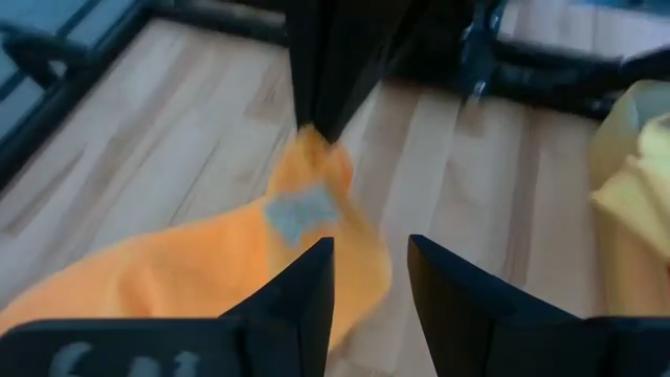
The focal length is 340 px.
[request] closer one? the surface at column 646, row 74 / the surface at column 639, row 39
[reply] surface at column 646, row 74
[request] How far is it from the surface at column 392, row 197 over to the surface at column 498, row 243 in cm? Number only.
[reply] 10.1
[request] what is distance of the surface at column 392, row 197 to the camera
Answer in cm. Number only.
[reply] 31.6
[request] How far from the surface at column 646, row 74 is the surface at column 639, row 39 in cm? Number only.
[reply] 15.0
